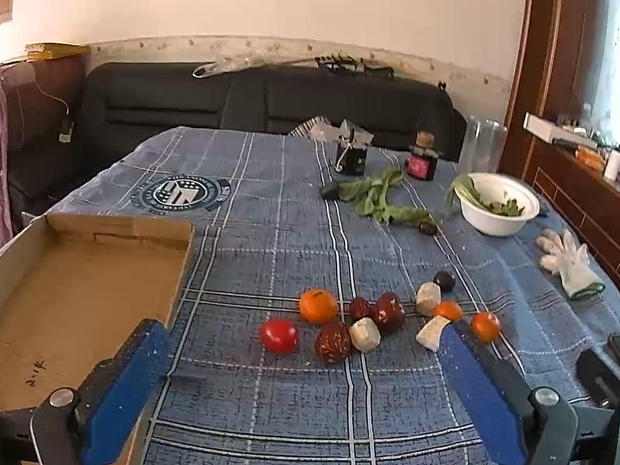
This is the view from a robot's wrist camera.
Side to side, the width of the cherry tomato at pixel (276, 335) is about 1.2 inches.
